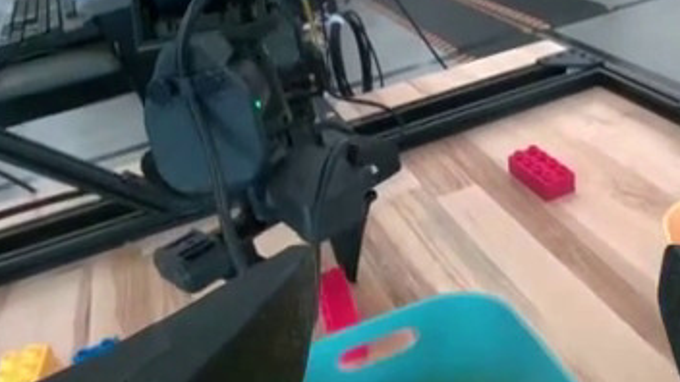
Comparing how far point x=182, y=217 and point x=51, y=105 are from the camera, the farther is point x=51, y=105.
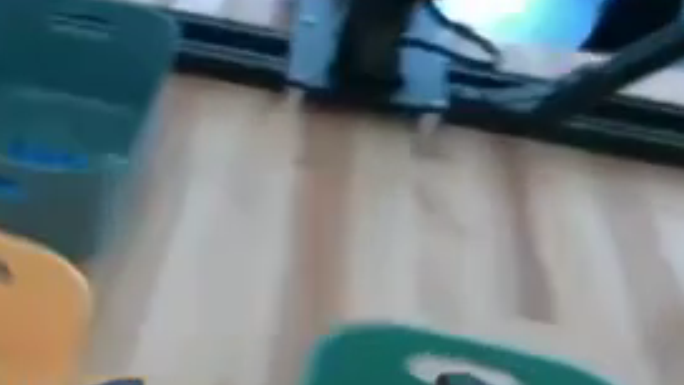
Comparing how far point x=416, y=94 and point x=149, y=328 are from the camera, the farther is point x=416, y=94.
